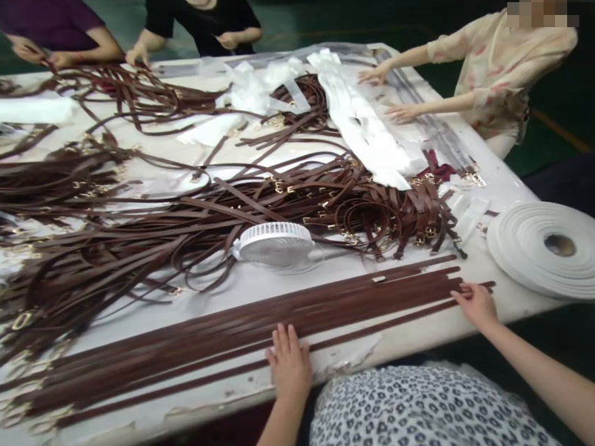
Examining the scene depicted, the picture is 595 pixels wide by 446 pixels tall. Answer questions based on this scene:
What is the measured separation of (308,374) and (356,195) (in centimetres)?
59.1

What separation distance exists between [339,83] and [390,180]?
783 mm

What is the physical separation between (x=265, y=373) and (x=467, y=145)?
46.30 inches

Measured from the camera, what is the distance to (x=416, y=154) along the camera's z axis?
31.29 inches

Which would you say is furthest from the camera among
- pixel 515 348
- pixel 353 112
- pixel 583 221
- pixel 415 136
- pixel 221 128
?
pixel 221 128

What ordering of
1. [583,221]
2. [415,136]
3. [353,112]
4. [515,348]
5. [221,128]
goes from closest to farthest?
[515,348] < [583,221] < [415,136] < [353,112] < [221,128]

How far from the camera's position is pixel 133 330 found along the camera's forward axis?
2.179 ft

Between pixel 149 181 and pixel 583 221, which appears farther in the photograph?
pixel 149 181

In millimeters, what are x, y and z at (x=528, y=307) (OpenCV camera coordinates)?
(616, 309, 467)

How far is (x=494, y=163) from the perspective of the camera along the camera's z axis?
70.7cm

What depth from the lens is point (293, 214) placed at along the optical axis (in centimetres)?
69.6

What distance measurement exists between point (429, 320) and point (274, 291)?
42.0cm

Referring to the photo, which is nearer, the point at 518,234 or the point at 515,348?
the point at 515,348

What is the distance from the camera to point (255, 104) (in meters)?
1.038

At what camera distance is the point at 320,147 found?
0.901 meters

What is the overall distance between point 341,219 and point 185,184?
61.1cm

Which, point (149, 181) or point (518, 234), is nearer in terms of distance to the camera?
point (518, 234)

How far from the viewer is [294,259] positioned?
636 mm

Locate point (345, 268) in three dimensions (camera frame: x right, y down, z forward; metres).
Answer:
(0.141, 0.177, 0.636)

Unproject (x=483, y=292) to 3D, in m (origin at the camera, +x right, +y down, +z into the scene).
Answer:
(0.435, 0.224, 0.439)

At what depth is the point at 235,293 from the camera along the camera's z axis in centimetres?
68.9

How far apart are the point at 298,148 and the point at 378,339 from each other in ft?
2.920

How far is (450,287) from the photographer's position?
1.801ft
